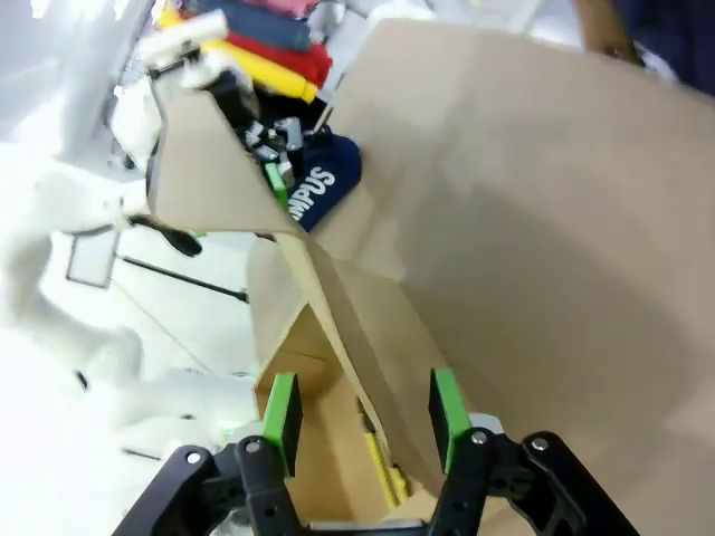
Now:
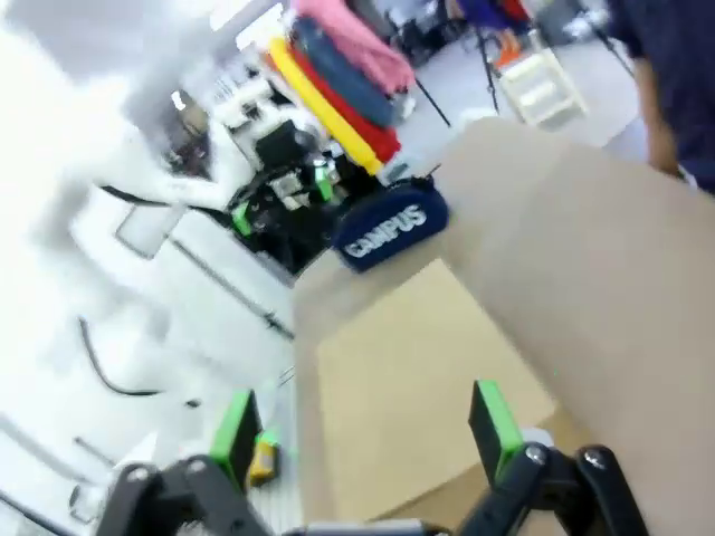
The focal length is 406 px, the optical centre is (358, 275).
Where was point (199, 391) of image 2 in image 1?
[189, 405]
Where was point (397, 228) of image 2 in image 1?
[310, 194]
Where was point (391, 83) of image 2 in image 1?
[300, 4]
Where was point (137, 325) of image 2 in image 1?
[115, 366]
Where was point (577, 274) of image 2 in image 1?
[508, 225]
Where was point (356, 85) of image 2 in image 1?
[264, 20]
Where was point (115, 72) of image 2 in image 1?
[39, 96]
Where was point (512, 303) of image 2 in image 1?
[440, 272]
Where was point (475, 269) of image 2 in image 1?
[397, 228]
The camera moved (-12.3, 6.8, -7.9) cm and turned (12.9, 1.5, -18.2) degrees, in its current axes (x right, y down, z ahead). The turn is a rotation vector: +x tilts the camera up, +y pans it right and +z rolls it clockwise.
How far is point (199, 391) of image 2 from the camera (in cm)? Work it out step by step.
Same point in image 1: (189, 405)
Lens distortion: too large to triangulate
Depth by eye: about 76.0 cm
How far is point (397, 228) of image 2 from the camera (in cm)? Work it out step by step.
Same point in image 1: (310, 194)
Lens distortion: small
Corrected for the turn = (310, 194) rotated by (-12.9, -1.5, 18.2) degrees = (313, 273)
Parallax in x = 313 - 397 = -84 px
Pixels from centre = 313 - 358 = -45 px
Depth = (focal length * move right - pixels from centre * move ahead) / parallax = (406 * (-12.3) - (-45) * (-7.9)) / (-84) = (-4993.8 - 355.5) / (-84) = -5349.3 / (-84) = 63.7 cm
